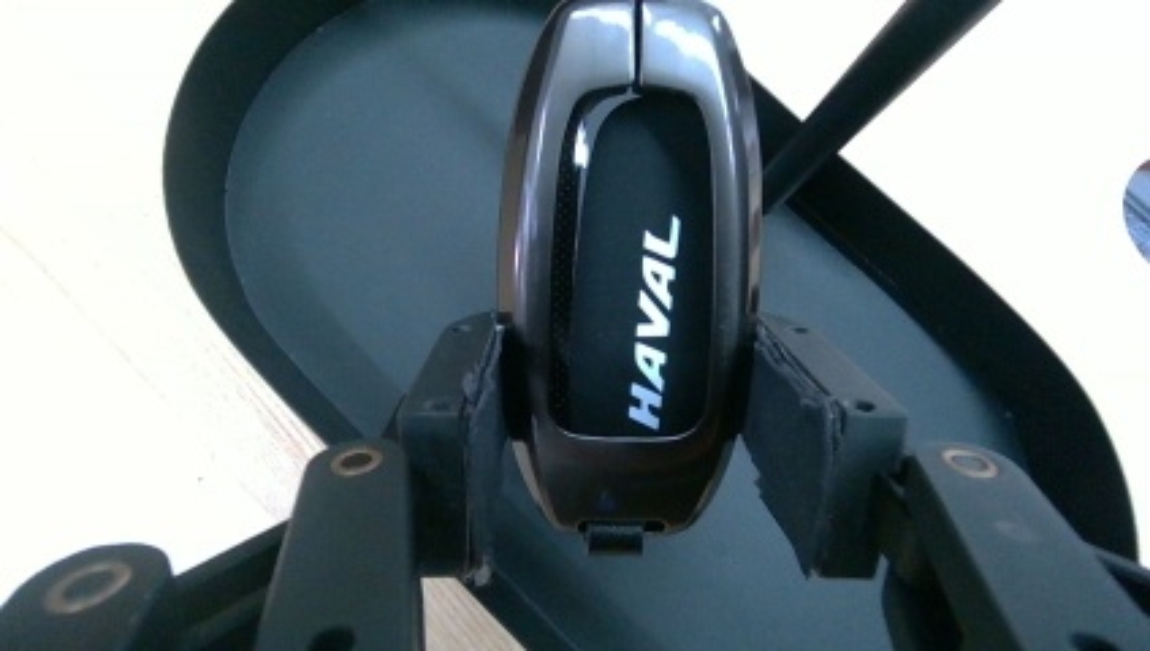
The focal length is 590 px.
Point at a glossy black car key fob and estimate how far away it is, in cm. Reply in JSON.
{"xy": [625, 267], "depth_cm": 8.9}
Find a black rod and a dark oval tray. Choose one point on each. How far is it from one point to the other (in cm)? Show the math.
Black rod: pixel (869, 93), depth: about 12.0 cm
Dark oval tray: pixel (337, 204), depth: about 19.1 cm
Gap in the image plane: about 13.7 cm
Depth gap = 19.1 - 12.0 = 7.1 cm
Total distance = sqrt(gap in the image plane^2 + depth gap^2) = sqrt(13.7^2 + 7.1^2) = 15.4 cm
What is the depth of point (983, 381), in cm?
18.3
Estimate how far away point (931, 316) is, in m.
0.184
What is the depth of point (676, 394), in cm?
9.1
